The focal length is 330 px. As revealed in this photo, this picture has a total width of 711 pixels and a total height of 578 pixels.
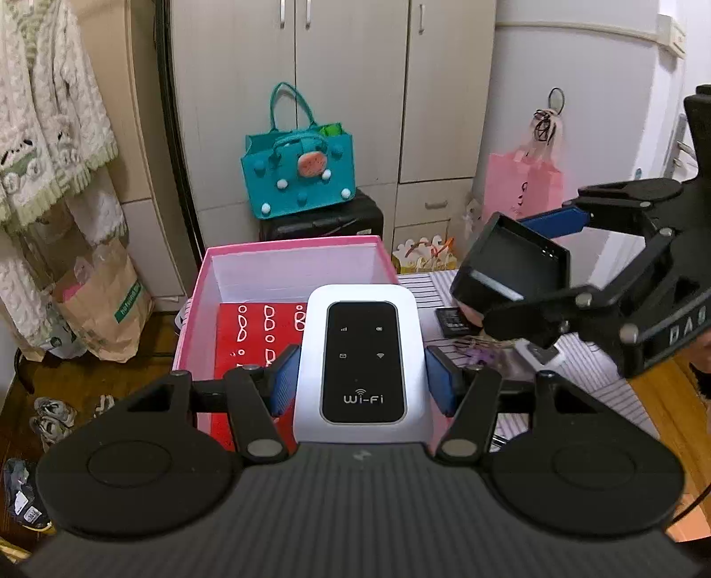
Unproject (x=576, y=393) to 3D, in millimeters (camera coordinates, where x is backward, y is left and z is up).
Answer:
(-74, -61, -33)

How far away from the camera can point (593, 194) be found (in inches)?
7.18

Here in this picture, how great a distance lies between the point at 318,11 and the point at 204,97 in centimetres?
40.2

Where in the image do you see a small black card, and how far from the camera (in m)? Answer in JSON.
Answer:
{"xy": [453, 317], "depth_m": 0.433}

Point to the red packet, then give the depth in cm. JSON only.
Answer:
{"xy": [253, 334], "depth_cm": 36.9}

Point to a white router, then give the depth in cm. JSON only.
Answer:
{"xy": [362, 360], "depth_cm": 14.9}

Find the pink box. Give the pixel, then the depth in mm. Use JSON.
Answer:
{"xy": [195, 311], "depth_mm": 288}

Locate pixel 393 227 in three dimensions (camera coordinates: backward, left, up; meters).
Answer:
(-1.267, -0.134, 0.180)

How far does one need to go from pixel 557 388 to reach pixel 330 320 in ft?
0.373

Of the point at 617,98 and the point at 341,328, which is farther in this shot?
the point at 617,98

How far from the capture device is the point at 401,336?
0.159 m

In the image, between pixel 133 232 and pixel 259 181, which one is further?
pixel 133 232

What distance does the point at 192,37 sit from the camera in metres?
0.642

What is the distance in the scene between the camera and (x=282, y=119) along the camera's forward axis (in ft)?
2.904

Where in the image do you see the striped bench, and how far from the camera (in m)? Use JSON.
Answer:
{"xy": [586, 373], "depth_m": 0.360}

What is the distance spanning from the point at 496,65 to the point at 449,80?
23.6 cm

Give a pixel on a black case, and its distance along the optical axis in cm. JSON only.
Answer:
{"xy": [324, 219], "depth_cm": 90.2}

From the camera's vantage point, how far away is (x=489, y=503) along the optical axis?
0.135ft

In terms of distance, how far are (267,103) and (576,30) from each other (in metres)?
0.926

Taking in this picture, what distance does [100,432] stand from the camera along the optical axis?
5.0 cm

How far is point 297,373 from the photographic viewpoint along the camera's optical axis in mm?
142

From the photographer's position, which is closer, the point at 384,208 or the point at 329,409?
the point at 329,409

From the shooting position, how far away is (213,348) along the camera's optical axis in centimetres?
33.9
